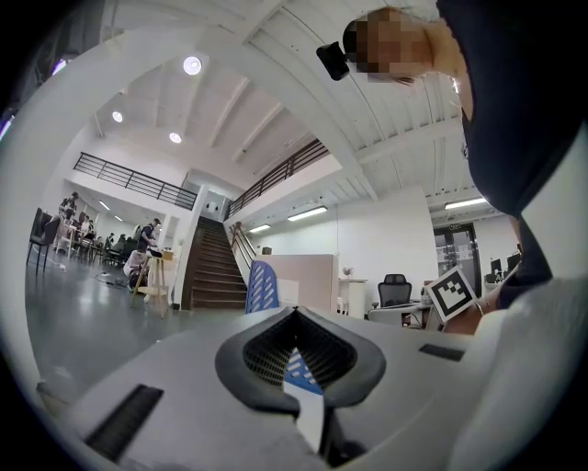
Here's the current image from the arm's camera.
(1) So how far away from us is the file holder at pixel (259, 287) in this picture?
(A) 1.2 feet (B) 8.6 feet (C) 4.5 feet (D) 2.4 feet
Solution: A
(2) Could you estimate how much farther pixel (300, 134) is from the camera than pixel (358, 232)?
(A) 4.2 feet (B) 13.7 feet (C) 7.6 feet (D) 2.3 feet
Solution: C
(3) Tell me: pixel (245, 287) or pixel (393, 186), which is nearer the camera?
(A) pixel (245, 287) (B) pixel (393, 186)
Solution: B
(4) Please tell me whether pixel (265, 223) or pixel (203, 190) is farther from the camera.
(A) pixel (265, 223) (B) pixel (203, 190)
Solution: A
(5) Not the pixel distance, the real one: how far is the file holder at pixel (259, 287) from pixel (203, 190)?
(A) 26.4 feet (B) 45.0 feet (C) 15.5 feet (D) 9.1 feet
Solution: D
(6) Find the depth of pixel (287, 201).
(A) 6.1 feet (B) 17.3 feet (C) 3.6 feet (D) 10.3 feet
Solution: D
